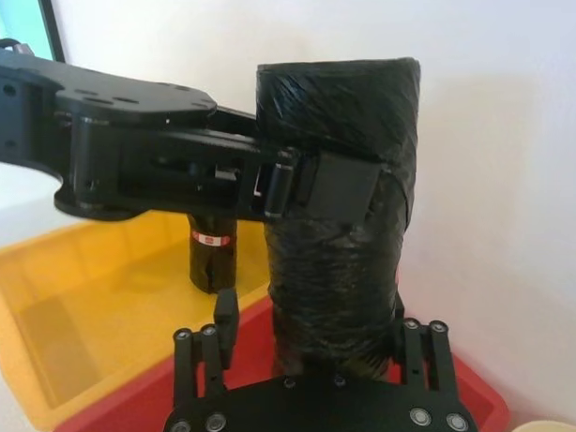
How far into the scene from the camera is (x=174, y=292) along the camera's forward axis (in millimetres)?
377

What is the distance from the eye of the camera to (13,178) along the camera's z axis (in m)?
0.52

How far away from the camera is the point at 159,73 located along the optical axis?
46.1 cm

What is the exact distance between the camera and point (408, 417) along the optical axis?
3.86 inches

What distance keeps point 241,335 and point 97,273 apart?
0.19 m

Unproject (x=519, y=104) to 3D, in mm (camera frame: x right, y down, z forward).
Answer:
(133, -64, 209)

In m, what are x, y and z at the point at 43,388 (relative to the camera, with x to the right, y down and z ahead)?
(-0.155, 0.109, 0.232)

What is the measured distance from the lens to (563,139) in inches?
7.82

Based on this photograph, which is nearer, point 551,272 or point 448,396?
point 448,396

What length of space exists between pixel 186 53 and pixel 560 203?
378 millimetres

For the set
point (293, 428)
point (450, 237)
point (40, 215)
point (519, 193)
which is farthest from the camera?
point (40, 215)

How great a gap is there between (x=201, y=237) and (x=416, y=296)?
195 millimetres

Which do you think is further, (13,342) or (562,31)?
(13,342)

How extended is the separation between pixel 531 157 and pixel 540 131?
16 millimetres

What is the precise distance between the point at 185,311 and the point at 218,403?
27.1cm

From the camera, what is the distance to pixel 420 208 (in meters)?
0.29

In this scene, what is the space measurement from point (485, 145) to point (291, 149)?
184 mm

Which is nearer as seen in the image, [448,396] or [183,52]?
[448,396]

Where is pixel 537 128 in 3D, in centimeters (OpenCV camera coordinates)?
(14.2, -5.0, 20.7)

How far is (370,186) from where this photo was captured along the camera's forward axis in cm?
10.1

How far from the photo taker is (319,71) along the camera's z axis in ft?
0.30

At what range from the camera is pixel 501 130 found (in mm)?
222

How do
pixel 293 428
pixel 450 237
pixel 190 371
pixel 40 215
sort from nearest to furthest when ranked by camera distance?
pixel 293 428 → pixel 190 371 → pixel 450 237 → pixel 40 215
